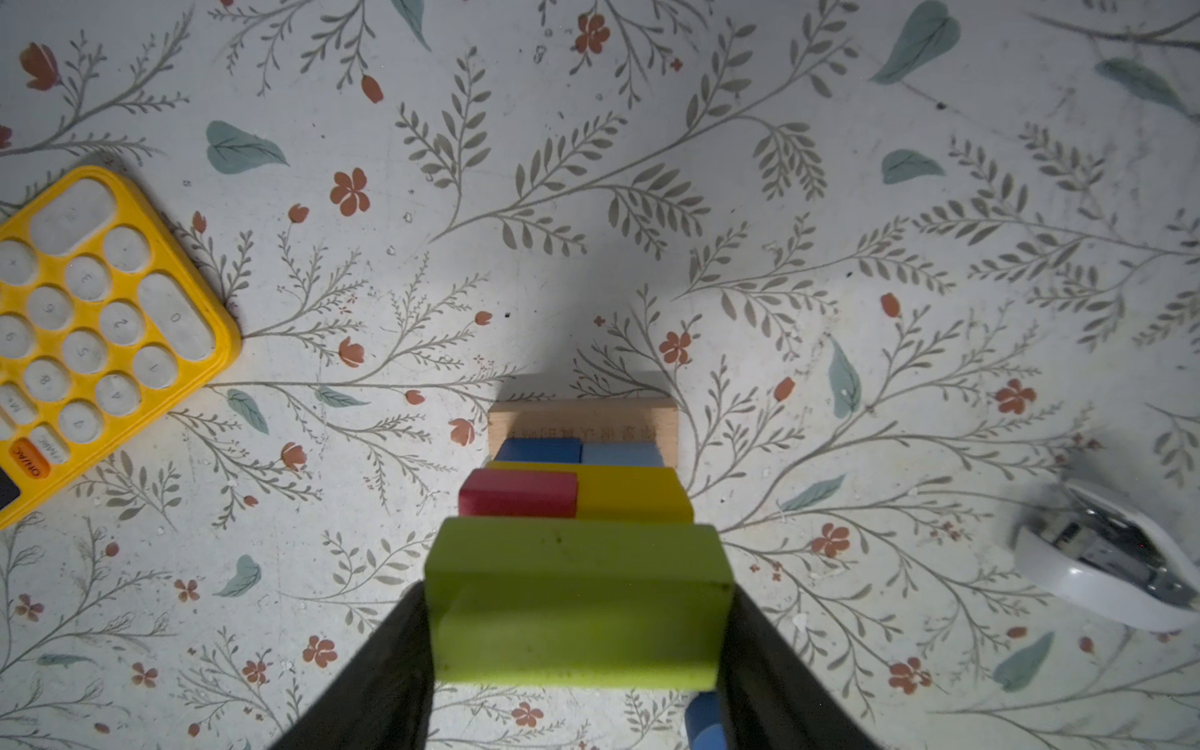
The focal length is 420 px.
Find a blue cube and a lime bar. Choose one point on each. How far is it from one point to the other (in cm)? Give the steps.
Blue cube: at (522, 449), depth ≈ 15.6 cm
Lime bar: at (560, 600), depth ≈ 8.1 cm
Offset in the image plane ≈ 2.2 cm
Depth offset = 15.6 - 8.1 = 7.5 cm
Straight-line distance = √(offset in the image plane² + depth offset²) = √(2.2² + 7.5²) = 7.8 cm
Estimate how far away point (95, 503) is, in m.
0.20
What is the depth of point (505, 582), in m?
0.08
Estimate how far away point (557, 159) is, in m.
0.16
